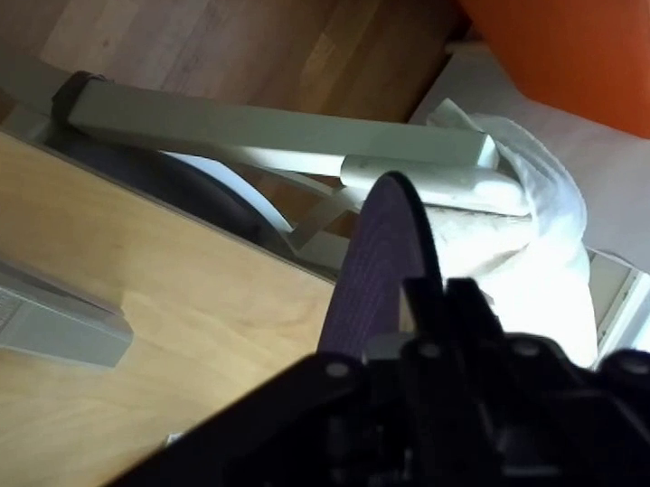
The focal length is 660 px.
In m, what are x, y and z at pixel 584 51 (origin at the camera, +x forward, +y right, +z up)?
(1.227, 0.479, 0.356)

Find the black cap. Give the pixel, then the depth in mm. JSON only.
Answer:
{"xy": [373, 274], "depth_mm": 217}

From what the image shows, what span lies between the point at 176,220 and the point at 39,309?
12.3 centimetres

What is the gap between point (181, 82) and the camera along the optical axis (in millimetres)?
1338

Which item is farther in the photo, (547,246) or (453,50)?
(453,50)

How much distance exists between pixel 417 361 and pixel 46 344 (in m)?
0.31

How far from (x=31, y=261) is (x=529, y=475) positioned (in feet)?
1.21

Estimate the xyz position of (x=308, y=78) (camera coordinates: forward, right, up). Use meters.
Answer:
(1.540, -0.038, 0.385)

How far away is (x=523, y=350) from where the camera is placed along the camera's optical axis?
127 millimetres

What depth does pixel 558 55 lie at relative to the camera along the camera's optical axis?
4.272ft

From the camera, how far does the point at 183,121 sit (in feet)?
1.89

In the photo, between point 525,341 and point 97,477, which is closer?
point 525,341

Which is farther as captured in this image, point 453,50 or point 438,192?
point 453,50

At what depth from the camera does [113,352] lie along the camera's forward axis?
42.7 cm

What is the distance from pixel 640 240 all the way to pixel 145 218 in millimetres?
1206

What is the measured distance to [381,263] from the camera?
212mm

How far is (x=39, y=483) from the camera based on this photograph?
483 mm

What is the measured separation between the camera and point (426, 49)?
1.77 metres
